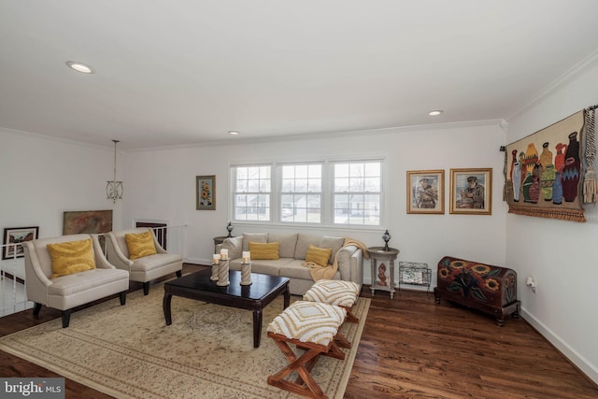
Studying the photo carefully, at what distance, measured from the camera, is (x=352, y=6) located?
1.53 m

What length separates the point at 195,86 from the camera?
266 cm

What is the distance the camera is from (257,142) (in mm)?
5098

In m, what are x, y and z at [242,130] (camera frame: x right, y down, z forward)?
(-0.94, -1.16, 4.39)

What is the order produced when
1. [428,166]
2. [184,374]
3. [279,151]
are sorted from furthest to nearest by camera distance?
[279,151]
[428,166]
[184,374]

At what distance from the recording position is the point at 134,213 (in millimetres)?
6254

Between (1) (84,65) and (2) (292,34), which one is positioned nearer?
(2) (292,34)

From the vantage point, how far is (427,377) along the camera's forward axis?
6.97ft

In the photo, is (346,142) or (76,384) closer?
(76,384)

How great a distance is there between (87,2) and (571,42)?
126 inches

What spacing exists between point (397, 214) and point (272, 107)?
2.55 m

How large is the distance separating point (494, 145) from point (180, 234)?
19.5ft

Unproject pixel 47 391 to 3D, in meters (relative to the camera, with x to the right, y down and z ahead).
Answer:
(-1.89, 1.43, 1.97)

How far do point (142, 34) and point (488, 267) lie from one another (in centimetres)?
416

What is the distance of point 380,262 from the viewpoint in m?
4.05

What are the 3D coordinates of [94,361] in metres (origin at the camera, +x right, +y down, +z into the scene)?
(-1.78, 1.41, 2.29)

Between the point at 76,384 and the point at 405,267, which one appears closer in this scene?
the point at 76,384

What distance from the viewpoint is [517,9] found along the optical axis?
156cm

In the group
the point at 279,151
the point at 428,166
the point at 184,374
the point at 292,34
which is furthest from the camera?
the point at 279,151

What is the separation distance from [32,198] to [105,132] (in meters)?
1.91

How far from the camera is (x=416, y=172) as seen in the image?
412 centimetres

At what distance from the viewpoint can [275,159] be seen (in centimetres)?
500

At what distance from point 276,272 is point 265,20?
10.3 ft
